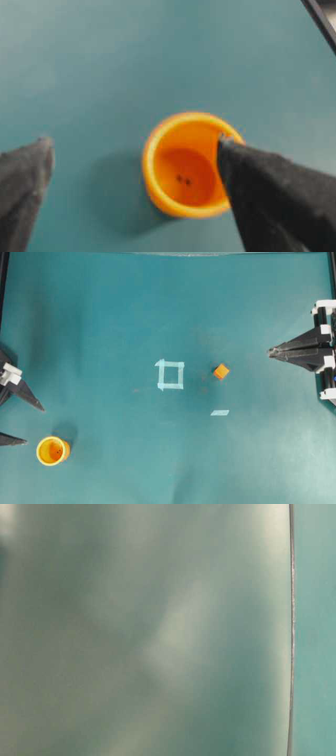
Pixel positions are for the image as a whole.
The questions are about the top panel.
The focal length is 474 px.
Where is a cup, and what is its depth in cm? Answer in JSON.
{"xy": [186, 167], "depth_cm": 31.5}
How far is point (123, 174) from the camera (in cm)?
32.8
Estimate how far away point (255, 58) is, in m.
0.365
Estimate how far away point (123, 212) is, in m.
0.319
